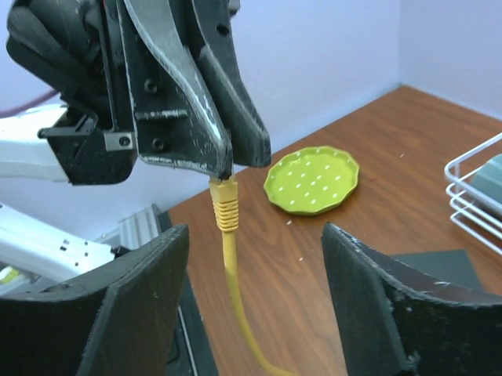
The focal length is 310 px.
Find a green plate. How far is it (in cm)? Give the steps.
Pixel: (312, 179)
Edges: (268, 197), (357, 163)
Size in the image = √((357 - 268)² + (197 - 163)²) = 95 px
Actual size ≈ 19.4 cm
Distance from the camera = focal length × actual size / size in the image = 310 × 19.4 / 95 = 63.3 cm
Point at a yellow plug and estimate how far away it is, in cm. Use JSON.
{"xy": [223, 191], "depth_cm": 13.2}
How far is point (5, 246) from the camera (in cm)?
36.6
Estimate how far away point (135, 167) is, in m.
0.695
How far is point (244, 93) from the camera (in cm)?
12.6
